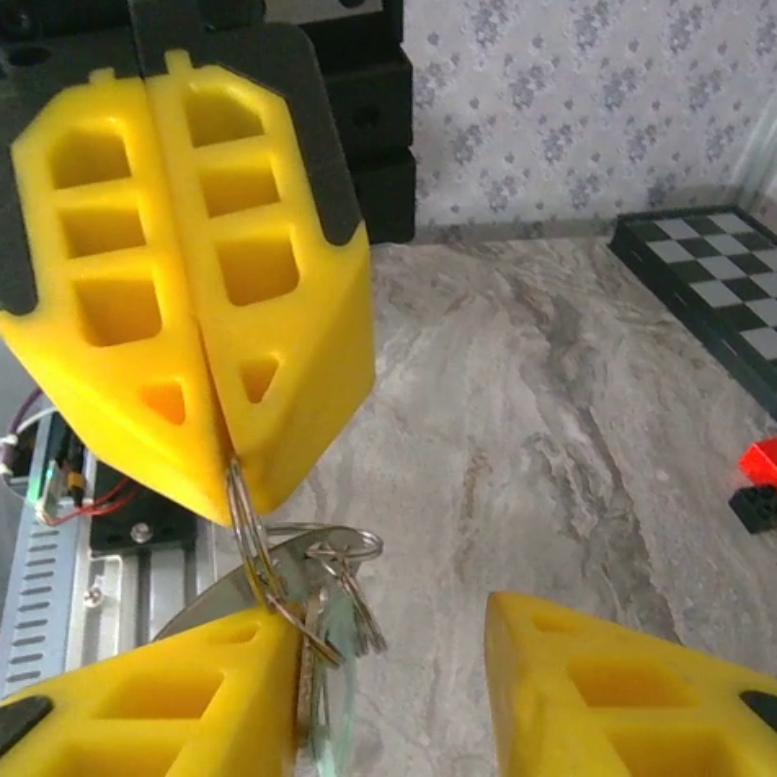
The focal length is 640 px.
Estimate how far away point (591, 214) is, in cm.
85.1
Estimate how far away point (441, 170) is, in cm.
74.9
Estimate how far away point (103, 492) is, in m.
0.46
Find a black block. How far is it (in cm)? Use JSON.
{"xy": [763, 508], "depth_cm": 49.0}
